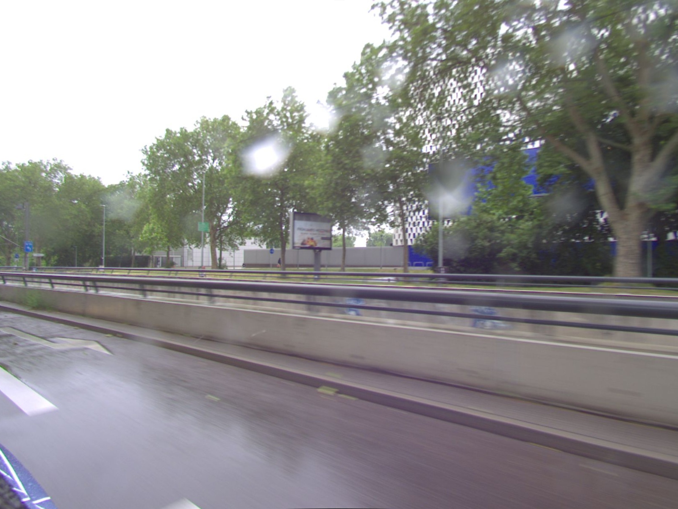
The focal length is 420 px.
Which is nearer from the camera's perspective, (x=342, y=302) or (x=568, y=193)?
(x=342, y=302)

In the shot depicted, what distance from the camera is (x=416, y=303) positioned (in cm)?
1343

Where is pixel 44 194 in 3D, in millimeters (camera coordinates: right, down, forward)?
(-51471, -10280, 74348)

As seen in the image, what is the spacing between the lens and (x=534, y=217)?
32.5 m

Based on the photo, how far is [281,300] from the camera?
56.8 feet

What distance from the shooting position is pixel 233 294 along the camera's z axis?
63.5 feet

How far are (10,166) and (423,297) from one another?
280 ft

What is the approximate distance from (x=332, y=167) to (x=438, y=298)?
16.0m

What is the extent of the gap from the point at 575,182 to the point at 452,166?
823cm

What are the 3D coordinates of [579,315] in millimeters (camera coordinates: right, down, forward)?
(6032, 1484, 10532)

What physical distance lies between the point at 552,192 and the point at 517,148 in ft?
17.4

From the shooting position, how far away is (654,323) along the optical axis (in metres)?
9.51

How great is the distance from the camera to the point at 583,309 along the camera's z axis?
1047 cm

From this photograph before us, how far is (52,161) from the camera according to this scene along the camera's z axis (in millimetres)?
78143

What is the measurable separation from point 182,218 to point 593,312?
57950mm

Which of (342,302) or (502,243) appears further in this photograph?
(502,243)

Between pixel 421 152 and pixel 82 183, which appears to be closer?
pixel 421 152

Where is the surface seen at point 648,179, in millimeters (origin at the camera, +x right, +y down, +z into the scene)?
(14678, -3449, 19880)

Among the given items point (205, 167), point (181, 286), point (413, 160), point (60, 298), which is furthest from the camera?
point (205, 167)

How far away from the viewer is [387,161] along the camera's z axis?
88.8 ft

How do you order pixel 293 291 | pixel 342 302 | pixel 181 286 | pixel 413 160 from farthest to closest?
pixel 413 160 → pixel 181 286 → pixel 293 291 → pixel 342 302

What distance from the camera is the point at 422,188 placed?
111 feet

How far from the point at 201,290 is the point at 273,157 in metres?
22.1
